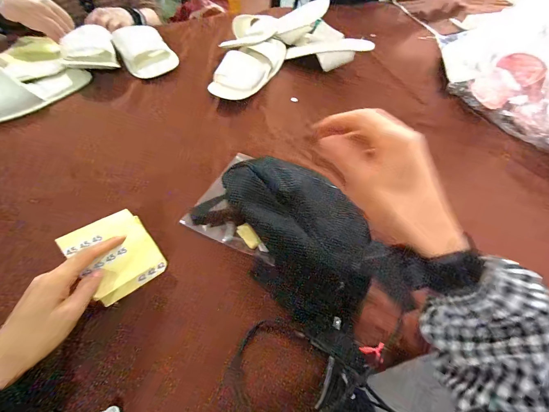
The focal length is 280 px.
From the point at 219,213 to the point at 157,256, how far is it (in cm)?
10.6

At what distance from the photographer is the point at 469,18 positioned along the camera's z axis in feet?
2.590

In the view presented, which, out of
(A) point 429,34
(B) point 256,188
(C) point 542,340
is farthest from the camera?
(A) point 429,34

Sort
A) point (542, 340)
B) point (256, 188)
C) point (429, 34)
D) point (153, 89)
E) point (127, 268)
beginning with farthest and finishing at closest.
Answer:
point (429, 34), point (153, 89), point (256, 188), point (127, 268), point (542, 340)

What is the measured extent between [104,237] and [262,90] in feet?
1.567

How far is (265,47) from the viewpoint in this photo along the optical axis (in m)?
0.714

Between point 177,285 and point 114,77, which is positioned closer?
point 177,285

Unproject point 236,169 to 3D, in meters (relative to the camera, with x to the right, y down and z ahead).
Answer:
(-0.061, -0.057, 0.436)

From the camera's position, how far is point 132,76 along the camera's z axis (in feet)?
2.120

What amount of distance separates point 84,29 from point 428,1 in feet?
3.358

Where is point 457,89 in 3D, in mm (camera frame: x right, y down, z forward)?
(425, -271, 646)

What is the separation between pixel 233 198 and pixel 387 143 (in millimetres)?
253

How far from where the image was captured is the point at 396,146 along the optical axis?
9.28 inches

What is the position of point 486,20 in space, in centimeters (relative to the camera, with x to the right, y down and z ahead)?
(57.6, -50.6, 75.6)

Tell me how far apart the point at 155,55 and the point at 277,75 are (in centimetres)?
30.0

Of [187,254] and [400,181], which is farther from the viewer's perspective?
[187,254]

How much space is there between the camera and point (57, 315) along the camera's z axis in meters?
0.269

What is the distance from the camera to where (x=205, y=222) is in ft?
1.394

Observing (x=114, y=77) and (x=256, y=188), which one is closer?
(x=256, y=188)

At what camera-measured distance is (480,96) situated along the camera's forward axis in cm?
61.5

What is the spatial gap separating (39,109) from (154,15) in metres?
0.548

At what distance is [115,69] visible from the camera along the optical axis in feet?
2.096

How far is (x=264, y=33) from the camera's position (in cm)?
72.2
